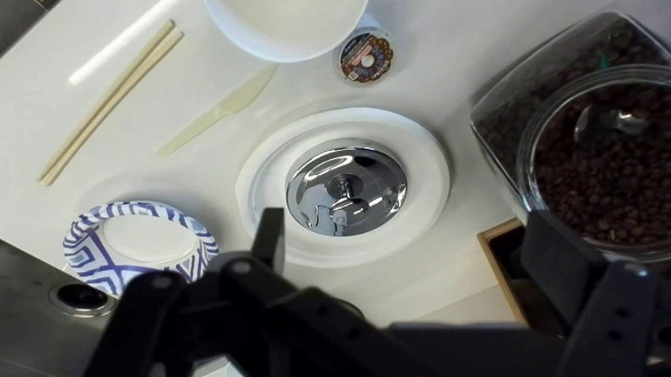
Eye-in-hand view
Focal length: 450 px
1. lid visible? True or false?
true
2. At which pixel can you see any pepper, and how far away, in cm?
I can't see the pepper here.
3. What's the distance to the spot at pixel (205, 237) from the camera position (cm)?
approx. 45.2 cm
